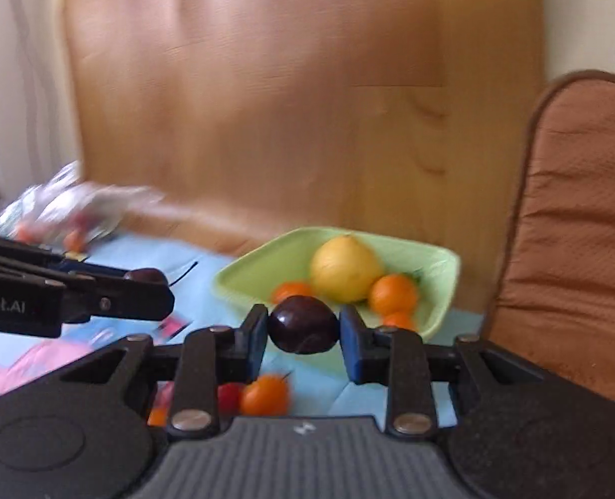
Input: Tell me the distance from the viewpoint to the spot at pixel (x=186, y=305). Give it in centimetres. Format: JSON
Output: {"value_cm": 33.8}
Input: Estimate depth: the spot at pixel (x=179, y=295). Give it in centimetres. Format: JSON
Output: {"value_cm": 35.2}
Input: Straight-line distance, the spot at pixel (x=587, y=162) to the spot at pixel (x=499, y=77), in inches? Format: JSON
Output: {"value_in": 4.0}
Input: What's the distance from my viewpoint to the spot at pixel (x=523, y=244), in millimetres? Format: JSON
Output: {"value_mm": 296}
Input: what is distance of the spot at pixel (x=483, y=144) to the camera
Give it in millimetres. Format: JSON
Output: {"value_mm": 294}
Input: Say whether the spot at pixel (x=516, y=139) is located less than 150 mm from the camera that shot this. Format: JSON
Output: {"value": false}
